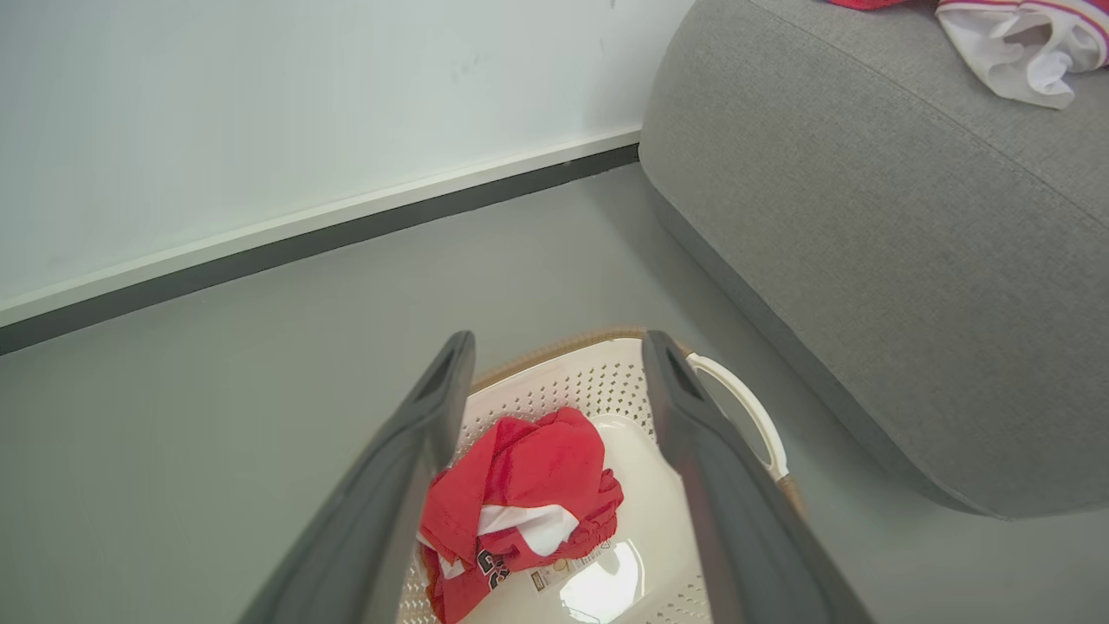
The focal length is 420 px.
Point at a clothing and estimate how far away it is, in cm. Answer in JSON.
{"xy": [519, 484], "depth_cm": 36.0}
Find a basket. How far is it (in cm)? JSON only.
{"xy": [606, 381], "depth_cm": 41.8}
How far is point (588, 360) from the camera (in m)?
0.386
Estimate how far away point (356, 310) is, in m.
0.533
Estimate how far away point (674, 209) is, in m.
0.520
